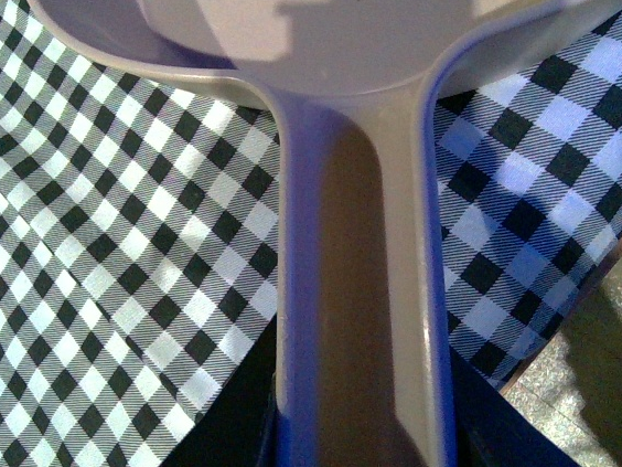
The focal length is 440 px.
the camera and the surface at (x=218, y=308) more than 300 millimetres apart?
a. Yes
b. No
b.
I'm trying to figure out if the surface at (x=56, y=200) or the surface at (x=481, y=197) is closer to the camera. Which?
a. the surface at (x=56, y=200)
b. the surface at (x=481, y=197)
b.
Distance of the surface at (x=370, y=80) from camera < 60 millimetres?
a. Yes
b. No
b.
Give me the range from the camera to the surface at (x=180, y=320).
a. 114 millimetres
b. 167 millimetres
b.
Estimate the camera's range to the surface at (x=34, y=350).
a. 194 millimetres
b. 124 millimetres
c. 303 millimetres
a.
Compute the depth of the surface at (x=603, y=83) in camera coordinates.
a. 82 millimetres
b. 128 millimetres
b.
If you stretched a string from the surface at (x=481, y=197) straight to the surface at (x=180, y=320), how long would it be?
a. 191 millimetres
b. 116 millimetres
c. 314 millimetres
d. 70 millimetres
b.
